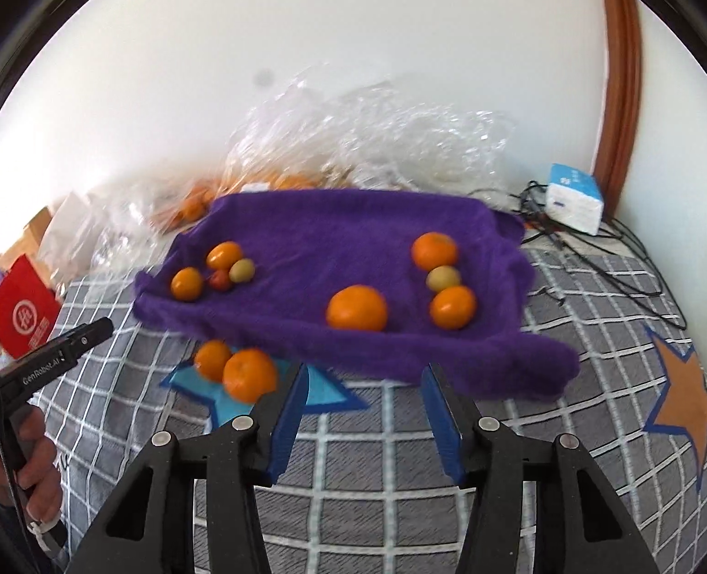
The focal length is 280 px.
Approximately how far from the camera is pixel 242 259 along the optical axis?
10.38 inches

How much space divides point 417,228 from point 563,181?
0.241 m

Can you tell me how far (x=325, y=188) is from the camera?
333 mm

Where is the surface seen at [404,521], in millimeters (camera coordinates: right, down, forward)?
(27, 131, 117)

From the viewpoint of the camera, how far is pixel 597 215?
27.1 centimetres

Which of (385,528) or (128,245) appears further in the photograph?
(128,245)

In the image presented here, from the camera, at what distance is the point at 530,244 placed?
28.5 centimetres

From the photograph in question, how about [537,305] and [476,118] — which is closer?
[537,305]

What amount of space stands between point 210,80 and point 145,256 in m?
0.312

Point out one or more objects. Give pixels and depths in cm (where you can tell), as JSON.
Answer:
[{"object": "red box", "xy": [24, 314]}, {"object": "towel", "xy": [341, 224], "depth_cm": 32.8}, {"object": "big orange", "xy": [357, 308], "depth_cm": 19.1}]

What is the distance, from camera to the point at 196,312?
203mm

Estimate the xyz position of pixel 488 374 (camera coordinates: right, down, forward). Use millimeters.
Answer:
(85, 55, 158)

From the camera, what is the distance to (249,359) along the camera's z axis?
0.582 ft

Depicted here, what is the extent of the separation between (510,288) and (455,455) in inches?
6.38

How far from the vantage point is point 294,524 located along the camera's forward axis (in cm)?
11.8

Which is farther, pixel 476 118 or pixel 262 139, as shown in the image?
pixel 262 139

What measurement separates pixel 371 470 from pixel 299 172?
0.379m

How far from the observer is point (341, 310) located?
193mm
